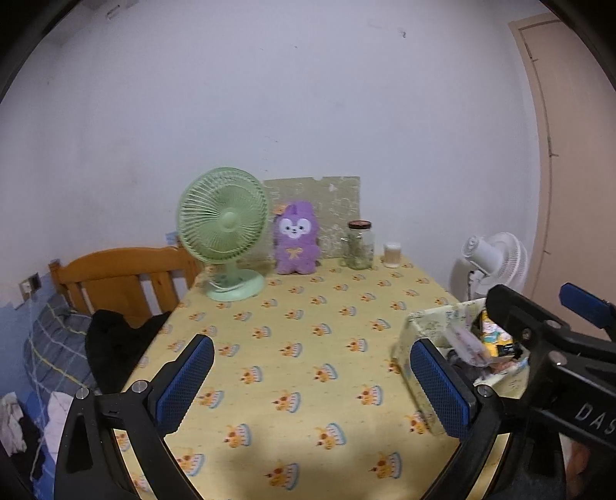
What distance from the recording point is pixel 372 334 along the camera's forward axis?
42.6cm

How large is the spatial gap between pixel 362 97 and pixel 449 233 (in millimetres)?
606

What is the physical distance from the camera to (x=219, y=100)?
57.8 centimetres

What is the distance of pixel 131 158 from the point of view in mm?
596

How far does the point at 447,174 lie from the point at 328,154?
46.0cm

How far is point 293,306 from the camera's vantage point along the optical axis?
1.763 ft

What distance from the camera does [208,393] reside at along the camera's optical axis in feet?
0.990

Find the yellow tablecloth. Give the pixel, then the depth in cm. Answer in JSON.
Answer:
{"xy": [300, 346], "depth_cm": 40.8}

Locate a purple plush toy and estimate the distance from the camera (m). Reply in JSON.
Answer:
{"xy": [297, 238], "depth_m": 0.678}

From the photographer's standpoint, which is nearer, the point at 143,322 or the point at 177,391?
the point at 177,391

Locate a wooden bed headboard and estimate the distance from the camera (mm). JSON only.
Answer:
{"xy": [123, 277], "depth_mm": 726}

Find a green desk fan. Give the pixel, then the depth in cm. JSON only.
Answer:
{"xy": [225, 230], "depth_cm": 47.1}

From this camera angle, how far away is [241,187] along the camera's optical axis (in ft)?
1.553

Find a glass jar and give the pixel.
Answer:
[360,244]

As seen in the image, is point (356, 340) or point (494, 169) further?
point (494, 169)

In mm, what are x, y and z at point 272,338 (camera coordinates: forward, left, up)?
(432, 73, -132)

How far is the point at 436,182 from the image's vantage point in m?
0.747

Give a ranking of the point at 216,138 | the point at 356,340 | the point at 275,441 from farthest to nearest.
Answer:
the point at 216,138 → the point at 356,340 → the point at 275,441

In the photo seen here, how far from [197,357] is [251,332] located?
0.376 meters

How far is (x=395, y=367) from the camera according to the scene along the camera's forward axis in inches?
13.39

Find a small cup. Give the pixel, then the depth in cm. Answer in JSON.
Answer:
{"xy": [392, 255], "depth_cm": 70.4}

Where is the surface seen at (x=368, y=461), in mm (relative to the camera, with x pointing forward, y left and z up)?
(198, -65, -219)

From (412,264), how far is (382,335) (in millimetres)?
399
